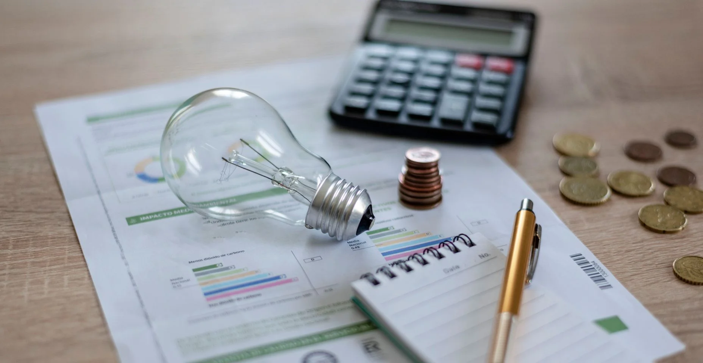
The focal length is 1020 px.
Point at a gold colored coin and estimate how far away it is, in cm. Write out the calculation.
Location: (584, 190)
Edges: (559, 185), (610, 194)
Apparent span = sqrt((610 - 559)^2 + (194 - 185)^2) = 52 px
Real span: about 2.3 cm
Distance from the camera = focal length * real span / apparent span = 1020 * 2.3 / 52 = 45.1 cm
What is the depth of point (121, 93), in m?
0.538
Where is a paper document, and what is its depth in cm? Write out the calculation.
Location: (272, 259)
Edges: (70, 205), (680, 348)
Apparent span = sqrt((680 - 70)^2 + (348 - 205)^2) = 627 px
Real span: about 25.7 cm
Distance from the camera = focal length * real span / apparent span = 1020 * 25.7 / 627 = 41.8 cm
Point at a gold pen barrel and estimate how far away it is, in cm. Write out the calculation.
Location: (513, 282)
Edges: (496, 362), (530, 200)
Apparent span = sqrt((530 - 496)^2 + (362 - 200)^2) = 166 px
Real span: about 6.0 cm
Distance from the camera = focal length * real span / apparent span = 1020 * 6.0 / 166 = 36.9 cm
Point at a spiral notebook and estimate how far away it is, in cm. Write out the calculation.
Location: (467, 307)
Edges: (353, 282), (640, 360)
Apparent span = sqrt((640 - 353)^2 + (360 - 282)^2) = 297 px
Real span: about 10.8 cm
Distance from the camera = focal length * real span / apparent span = 1020 * 10.8 / 297 = 37.1 cm
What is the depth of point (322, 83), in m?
0.553
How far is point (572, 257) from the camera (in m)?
0.412
